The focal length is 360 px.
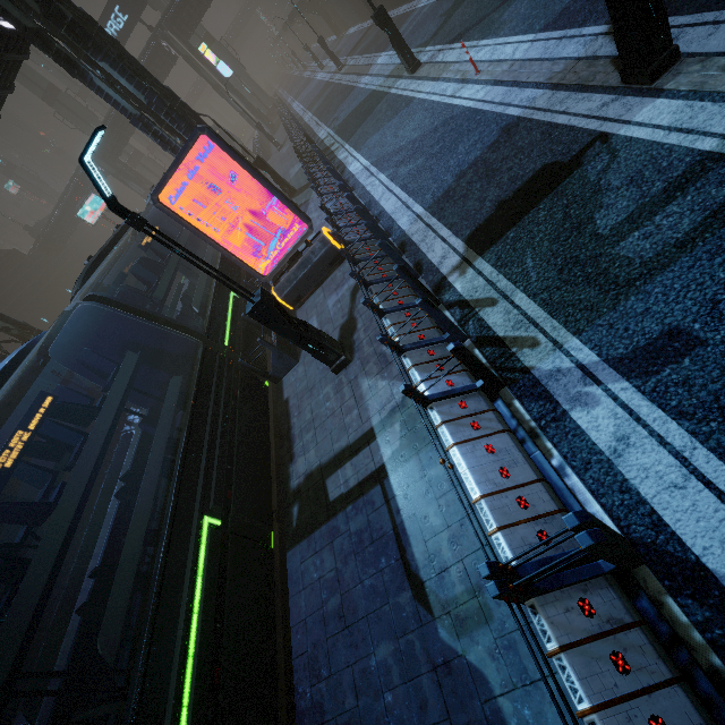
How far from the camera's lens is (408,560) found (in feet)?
16.4

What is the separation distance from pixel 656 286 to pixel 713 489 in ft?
7.98

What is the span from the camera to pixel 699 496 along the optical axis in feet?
10.9

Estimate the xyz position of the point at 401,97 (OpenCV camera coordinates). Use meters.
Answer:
(1.60, -10.80, 14.80)

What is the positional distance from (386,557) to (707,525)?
12.0 ft

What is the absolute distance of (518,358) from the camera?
5301 mm

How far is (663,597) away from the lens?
3146mm

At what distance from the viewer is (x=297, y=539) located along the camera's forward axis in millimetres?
6723

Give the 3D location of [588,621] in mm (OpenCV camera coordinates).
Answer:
(1886, 2160, 3025)

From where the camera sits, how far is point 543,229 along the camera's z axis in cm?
615

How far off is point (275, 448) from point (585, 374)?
8390 millimetres

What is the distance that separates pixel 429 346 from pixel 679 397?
3.18 metres

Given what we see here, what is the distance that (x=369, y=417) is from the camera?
6938mm

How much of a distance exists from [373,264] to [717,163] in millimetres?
5798

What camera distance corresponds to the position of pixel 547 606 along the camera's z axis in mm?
3137

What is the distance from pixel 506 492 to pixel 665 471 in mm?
1495

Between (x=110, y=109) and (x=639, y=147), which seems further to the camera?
(x=110, y=109)

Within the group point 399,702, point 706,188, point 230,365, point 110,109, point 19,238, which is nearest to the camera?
point 399,702

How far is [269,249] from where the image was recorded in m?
15.0

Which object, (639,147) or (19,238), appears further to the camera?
(19,238)

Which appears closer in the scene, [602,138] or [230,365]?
[602,138]

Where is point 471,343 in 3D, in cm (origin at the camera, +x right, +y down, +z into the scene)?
(181, -31, 600)

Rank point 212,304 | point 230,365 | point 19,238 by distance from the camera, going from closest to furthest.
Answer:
point 230,365 < point 212,304 < point 19,238
